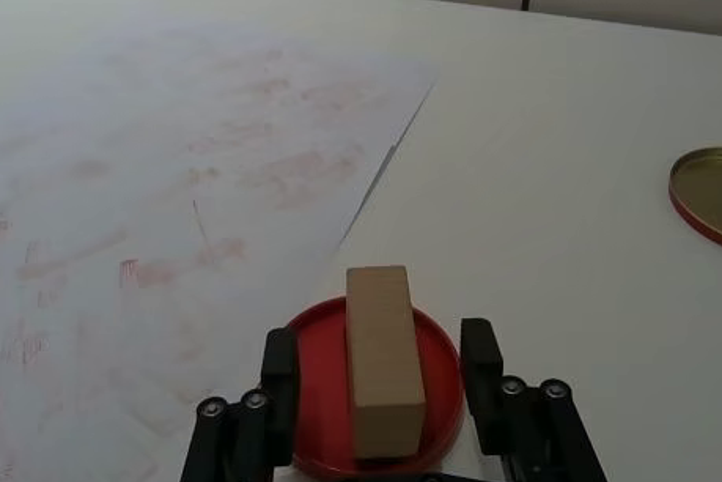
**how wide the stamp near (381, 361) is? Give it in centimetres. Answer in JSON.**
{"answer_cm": 1.9}

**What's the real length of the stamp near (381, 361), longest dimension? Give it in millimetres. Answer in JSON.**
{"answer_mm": 52}

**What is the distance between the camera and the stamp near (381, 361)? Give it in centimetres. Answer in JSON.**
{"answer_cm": 16.3}

